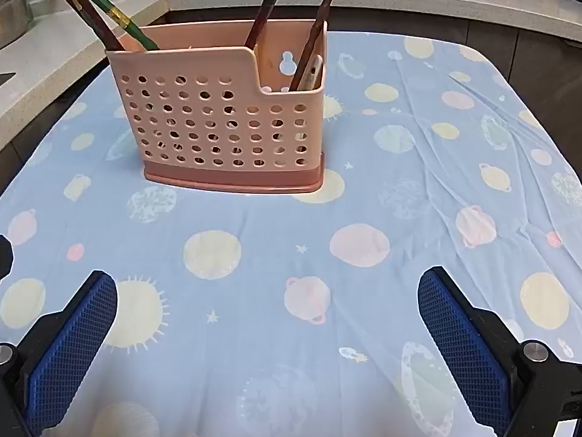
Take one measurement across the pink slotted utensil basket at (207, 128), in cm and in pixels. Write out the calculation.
Physical size ≈ 15.9 cm
Opposite edges: (215, 21), (218, 189)
Apparent size = sqrt((218 - 215)^2 + (189 - 21)^2) = 168 px
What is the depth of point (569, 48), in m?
0.605
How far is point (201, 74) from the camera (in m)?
0.282
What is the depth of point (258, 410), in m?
0.204
